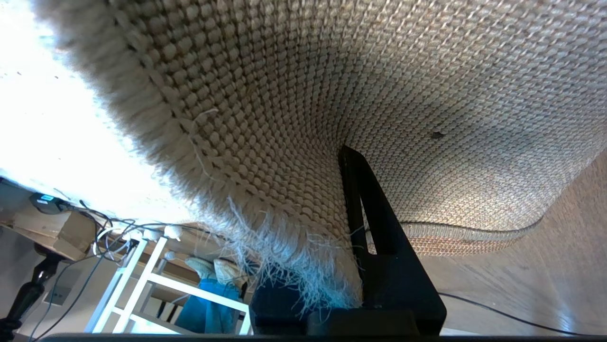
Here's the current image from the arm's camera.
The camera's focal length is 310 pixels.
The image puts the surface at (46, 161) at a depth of 63.2 centimeters.
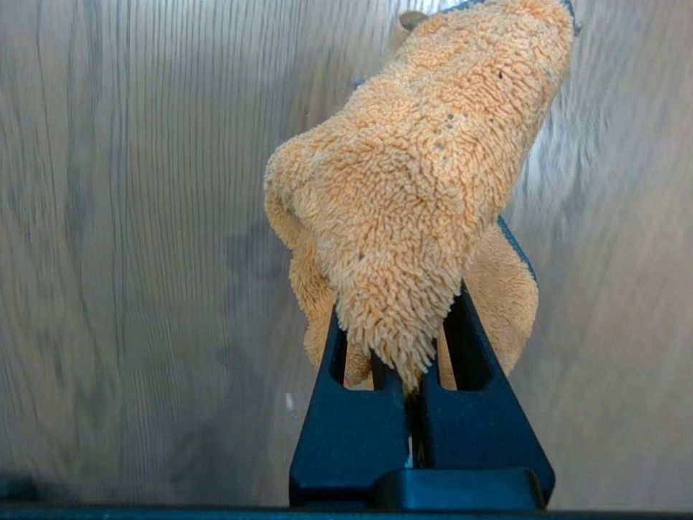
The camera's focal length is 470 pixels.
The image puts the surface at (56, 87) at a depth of 36.0 centimeters.
